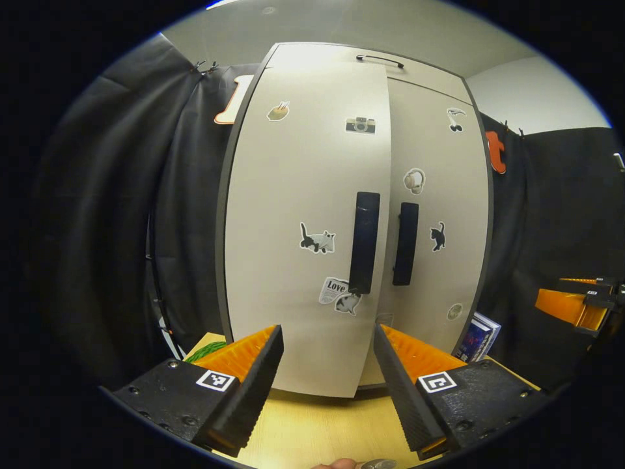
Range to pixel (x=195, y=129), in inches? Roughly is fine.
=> Around 24 inches.
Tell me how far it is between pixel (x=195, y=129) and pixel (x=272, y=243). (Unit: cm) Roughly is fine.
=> Around 73 centimetres.
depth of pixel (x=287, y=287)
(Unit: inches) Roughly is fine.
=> Around 10 inches.
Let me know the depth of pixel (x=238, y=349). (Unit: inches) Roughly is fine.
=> Around 4 inches.
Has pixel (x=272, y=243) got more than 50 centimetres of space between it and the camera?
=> No.
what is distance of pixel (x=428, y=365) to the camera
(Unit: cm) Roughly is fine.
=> Around 7 centimetres.
